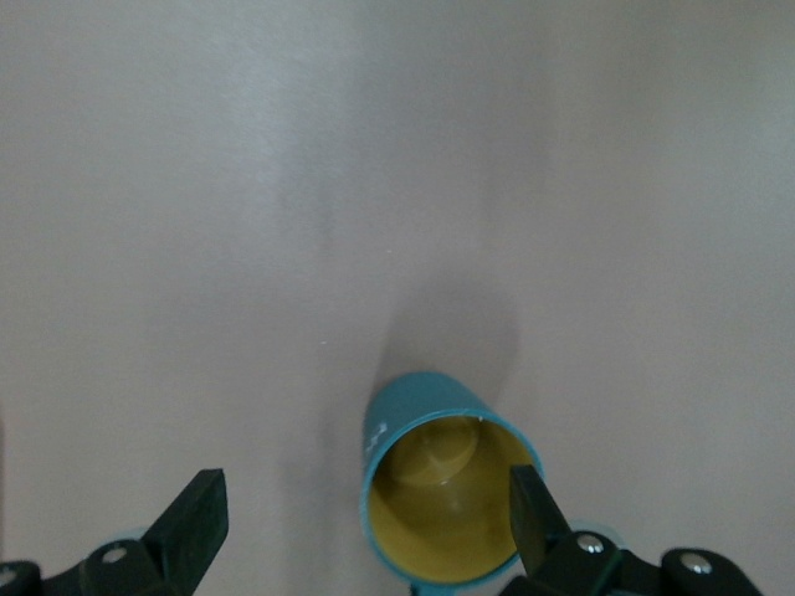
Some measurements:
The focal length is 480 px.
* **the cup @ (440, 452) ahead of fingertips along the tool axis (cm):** 11.3
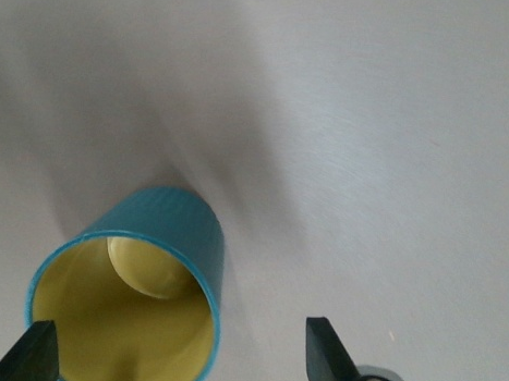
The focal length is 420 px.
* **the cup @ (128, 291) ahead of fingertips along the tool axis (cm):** 7.6
